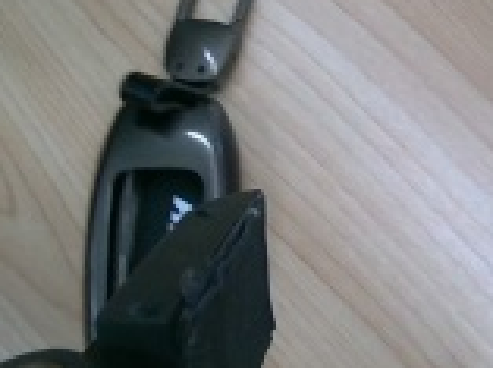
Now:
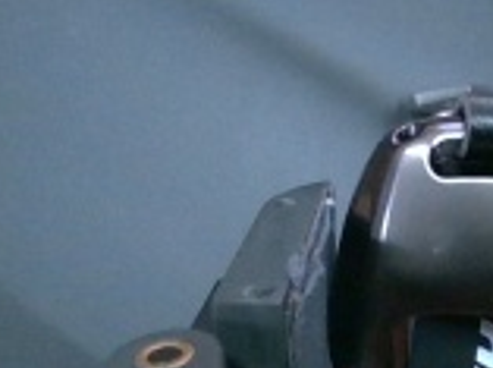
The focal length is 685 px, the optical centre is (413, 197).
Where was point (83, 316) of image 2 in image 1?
out of view
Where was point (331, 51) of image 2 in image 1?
out of view
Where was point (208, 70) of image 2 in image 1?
out of view
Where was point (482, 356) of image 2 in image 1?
out of view
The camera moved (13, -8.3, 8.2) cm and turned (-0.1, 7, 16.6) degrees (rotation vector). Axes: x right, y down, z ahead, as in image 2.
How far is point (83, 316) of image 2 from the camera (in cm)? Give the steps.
Match in image 1: out of view, so can't triangulate
Depth by eye ≈ 14.3 cm
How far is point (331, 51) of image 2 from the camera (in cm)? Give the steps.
Match in image 1: out of view, so can't triangulate
Depth by eye ≈ 16.2 cm
